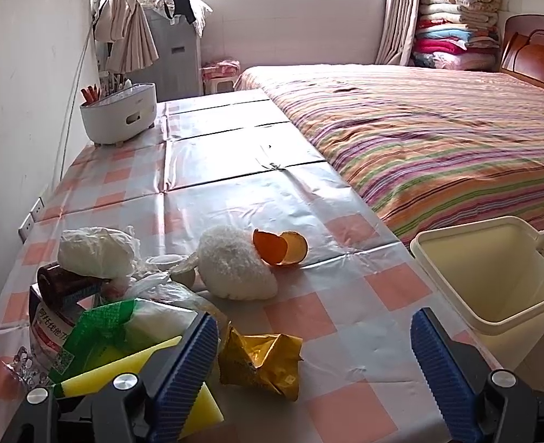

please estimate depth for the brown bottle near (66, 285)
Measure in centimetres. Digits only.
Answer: 25.6
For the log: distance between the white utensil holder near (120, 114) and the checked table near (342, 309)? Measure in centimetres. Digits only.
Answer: 69.5
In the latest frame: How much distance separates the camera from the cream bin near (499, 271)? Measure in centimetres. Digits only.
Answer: 43.8
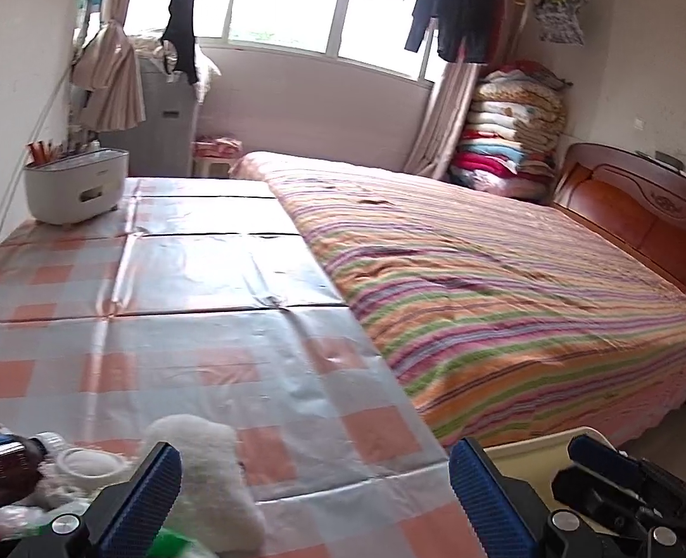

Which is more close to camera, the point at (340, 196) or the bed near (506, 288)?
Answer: bed near (506, 288)
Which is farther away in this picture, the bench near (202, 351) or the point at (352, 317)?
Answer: point at (352, 317)
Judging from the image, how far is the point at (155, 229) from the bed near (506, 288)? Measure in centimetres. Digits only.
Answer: 63.8
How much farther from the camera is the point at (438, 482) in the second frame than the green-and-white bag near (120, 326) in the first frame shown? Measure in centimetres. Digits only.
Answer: 5.8
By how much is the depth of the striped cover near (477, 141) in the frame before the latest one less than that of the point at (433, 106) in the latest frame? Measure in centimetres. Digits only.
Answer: 216.7
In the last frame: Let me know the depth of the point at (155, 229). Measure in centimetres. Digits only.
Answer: 62.9
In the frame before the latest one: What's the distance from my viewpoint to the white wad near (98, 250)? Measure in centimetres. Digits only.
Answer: 26.4
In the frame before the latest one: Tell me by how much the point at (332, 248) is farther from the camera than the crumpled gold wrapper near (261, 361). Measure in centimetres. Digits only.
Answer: 16.8
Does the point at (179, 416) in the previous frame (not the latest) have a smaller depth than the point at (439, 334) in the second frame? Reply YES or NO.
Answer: YES
